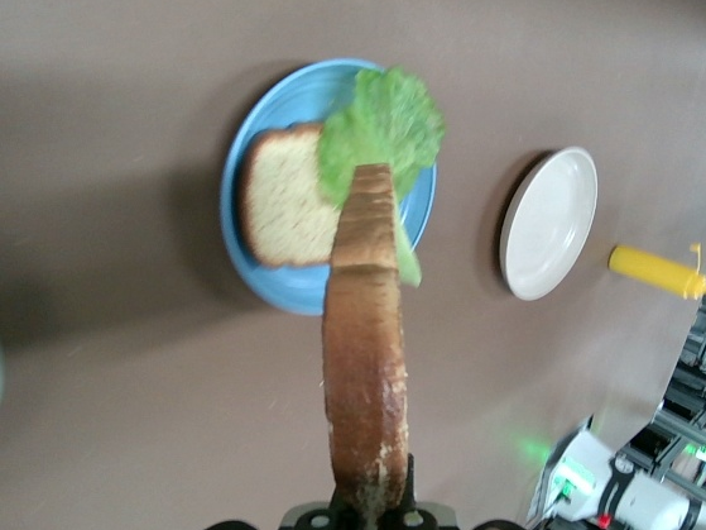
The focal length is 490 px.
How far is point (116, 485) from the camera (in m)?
0.375
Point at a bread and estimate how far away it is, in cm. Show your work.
Pixel: (287, 218)
Edge pixels: (279, 130), (294, 265)
Apparent size = sqrt((294 - 279)**2 + (265 - 130)**2) = 136 px
Actual size ~ 10.1 cm
Depth = focal length * actual size / apparent size = 490 * 10.1 / 136 = 36.4 cm
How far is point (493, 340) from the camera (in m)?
0.694
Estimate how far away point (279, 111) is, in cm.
34.8
